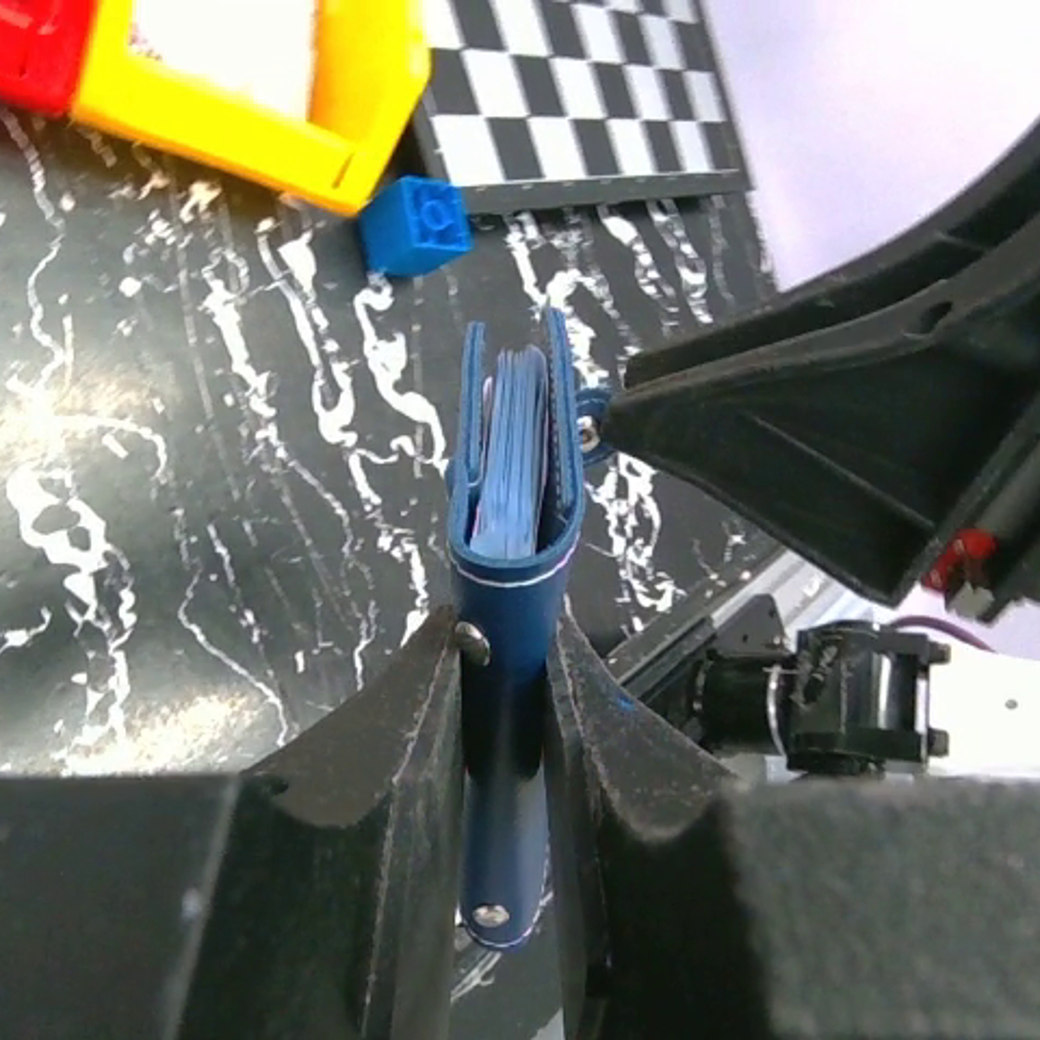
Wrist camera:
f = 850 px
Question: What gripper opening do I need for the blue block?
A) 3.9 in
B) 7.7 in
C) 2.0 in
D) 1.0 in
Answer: C) 2.0 in

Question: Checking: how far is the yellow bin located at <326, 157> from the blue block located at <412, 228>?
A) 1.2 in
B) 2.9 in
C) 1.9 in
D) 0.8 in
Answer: C) 1.9 in

